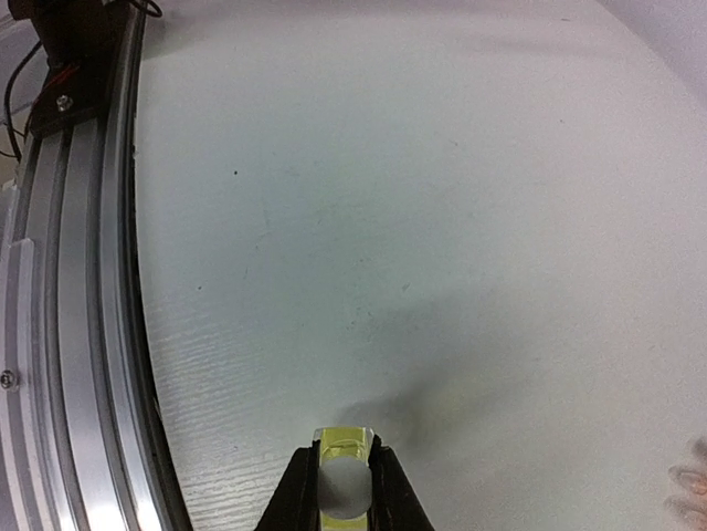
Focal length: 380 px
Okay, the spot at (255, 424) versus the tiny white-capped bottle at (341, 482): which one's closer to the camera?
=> tiny white-capped bottle at (341, 482)
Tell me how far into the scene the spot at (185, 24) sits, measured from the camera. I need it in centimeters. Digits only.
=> 29.5
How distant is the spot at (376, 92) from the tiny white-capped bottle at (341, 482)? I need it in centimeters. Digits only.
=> 25.4
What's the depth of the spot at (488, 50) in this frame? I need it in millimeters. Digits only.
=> 309
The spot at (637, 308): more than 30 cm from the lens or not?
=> No.
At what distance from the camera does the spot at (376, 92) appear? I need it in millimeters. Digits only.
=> 261
